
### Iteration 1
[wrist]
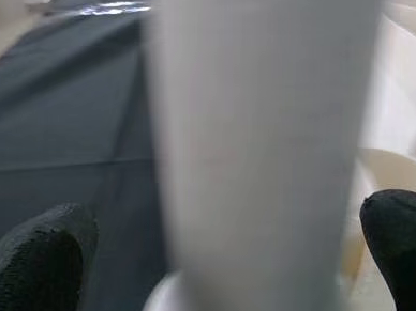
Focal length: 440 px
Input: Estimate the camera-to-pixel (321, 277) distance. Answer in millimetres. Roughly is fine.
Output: 96 mm
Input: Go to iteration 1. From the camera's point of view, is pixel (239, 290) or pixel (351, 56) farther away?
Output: Pixel (239, 290)

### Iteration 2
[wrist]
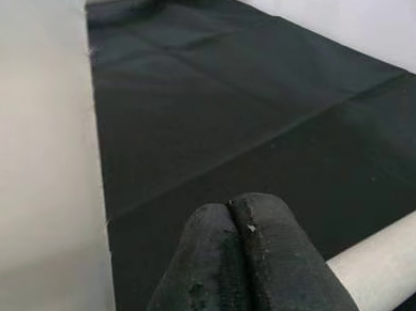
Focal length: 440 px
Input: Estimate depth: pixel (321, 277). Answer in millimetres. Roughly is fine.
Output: 67 mm
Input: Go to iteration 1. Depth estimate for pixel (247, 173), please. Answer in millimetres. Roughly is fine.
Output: 81 mm
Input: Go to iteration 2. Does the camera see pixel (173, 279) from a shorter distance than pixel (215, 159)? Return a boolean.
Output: True
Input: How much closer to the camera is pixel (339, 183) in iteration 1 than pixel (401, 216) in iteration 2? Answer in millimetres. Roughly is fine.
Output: 281 mm
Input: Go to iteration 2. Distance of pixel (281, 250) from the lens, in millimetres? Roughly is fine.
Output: 72 mm
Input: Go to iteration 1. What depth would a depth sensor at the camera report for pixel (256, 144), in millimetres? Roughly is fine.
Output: 78 mm
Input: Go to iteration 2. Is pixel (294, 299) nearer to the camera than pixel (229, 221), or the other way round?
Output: Pixel (294, 299)
